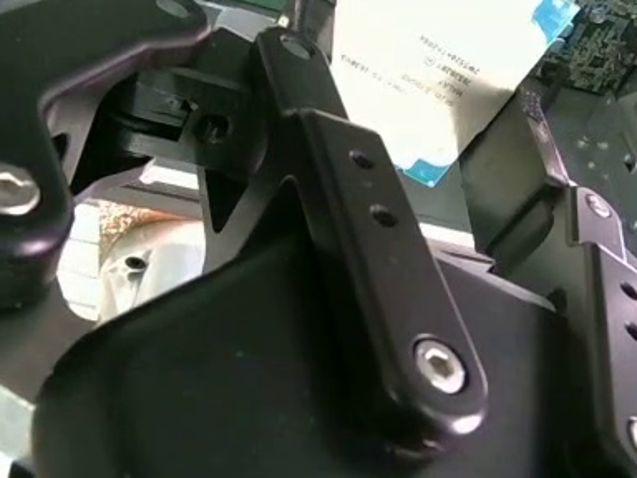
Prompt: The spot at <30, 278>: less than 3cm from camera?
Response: no

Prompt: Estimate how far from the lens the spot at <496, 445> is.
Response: The camera is 6.4cm from the spot at <496, 445>.

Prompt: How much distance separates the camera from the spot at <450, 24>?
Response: 12.7cm, roughly.

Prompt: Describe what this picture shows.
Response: A close-up of black gripper parts with metal screws, with a white and blue printed label or packet and part of a circuit board behind them.

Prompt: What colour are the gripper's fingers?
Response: The gripper's fingers are black.

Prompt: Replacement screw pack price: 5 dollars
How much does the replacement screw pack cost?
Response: 5 dollars

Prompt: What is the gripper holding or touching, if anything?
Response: Nothing that can be clearly seen

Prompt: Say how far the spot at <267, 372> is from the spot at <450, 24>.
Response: I get 9.1cm.

